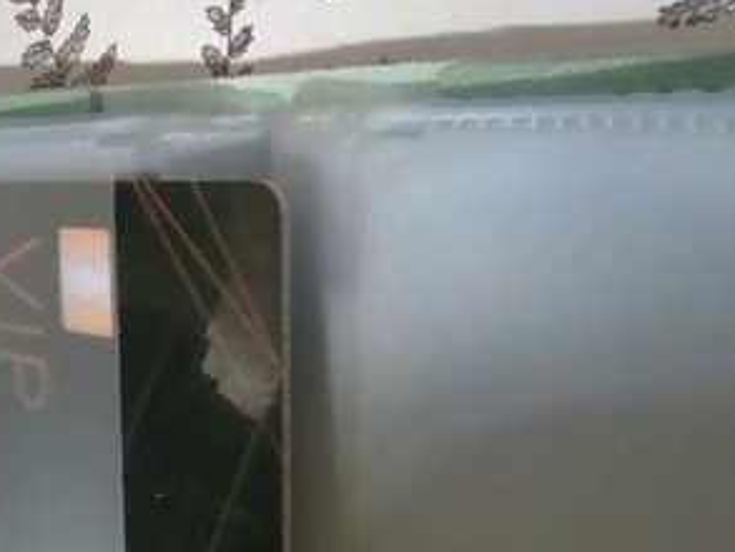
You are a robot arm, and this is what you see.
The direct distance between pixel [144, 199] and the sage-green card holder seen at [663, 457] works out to 55 mm.
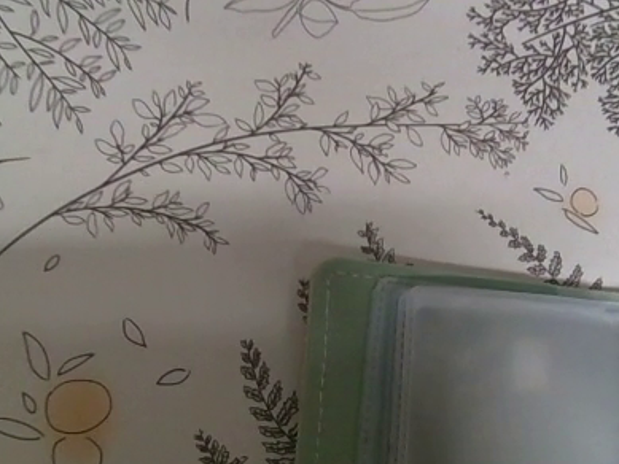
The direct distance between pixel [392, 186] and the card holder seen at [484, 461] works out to 64 mm.
